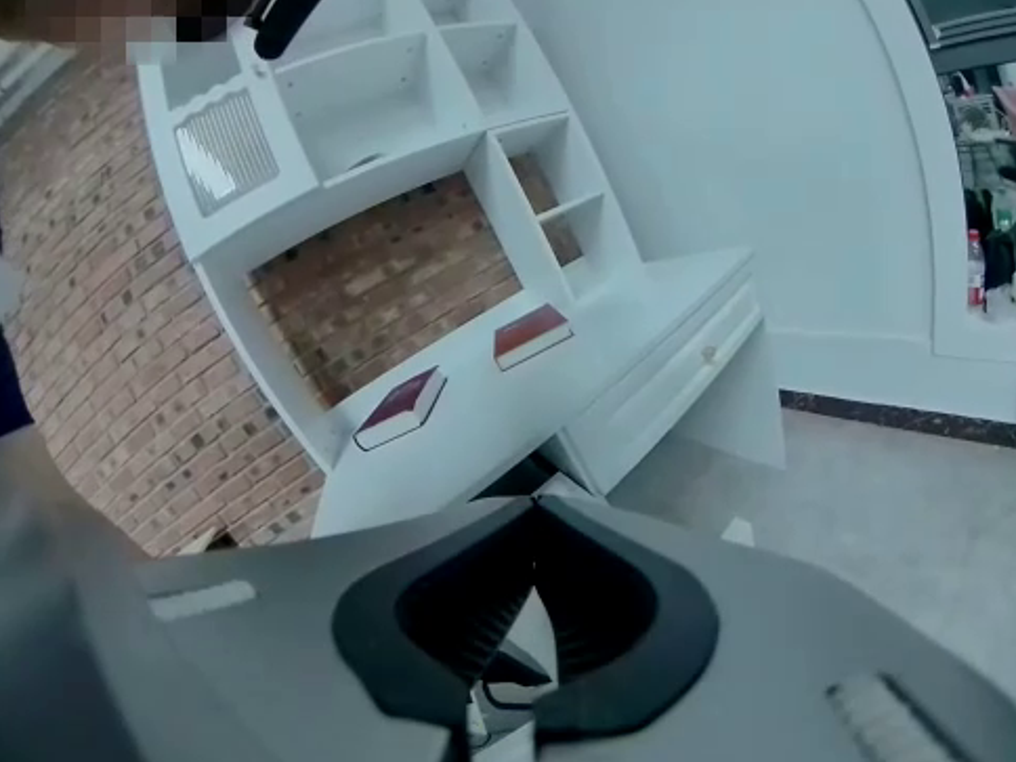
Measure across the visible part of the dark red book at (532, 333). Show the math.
True span ≈ 16.4 cm
Edge pixels: (494, 353), (564, 318)
Span in pixels = sqrt((564 - 494)^2 + (353 - 318)^2) = 78 px
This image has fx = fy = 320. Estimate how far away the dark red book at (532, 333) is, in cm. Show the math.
Distance from the camera = focal length * true span / span in pixels = 320 * 16.4 / 78 = 67.3 cm
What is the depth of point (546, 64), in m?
0.75
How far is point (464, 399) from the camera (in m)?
0.59
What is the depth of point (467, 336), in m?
0.90
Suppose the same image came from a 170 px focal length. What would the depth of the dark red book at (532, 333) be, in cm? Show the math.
Distance from the camera = focal length * true span / span in pixels = 170 * 16.4 / 78 = 35.7 cm
